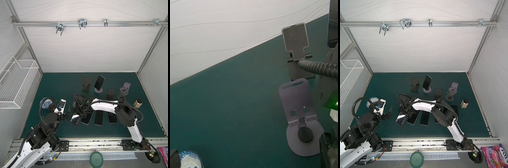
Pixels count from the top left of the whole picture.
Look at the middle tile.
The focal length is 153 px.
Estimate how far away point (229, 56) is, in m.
0.70
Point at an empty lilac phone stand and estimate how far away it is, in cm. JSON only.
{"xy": [297, 101], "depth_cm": 30.1}
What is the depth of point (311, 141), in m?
0.33
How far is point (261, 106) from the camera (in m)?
0.44
